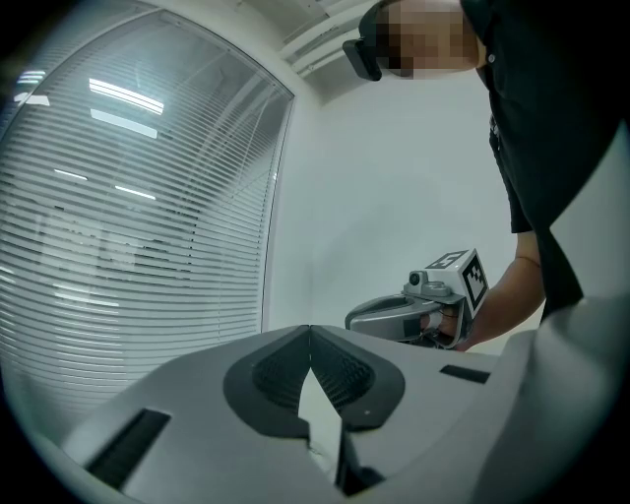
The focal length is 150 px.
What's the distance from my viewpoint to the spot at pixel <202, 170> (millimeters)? Its depth is about 395 millimeters.
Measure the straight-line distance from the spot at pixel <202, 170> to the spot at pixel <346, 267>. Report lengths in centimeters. ~70 centimeters
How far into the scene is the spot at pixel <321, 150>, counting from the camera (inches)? About 35 inches.
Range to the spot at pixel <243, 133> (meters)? Somewhere near 0.51 meters.
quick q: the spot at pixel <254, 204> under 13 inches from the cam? Nope.
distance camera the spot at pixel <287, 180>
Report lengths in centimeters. Maybe 69 centimeters.
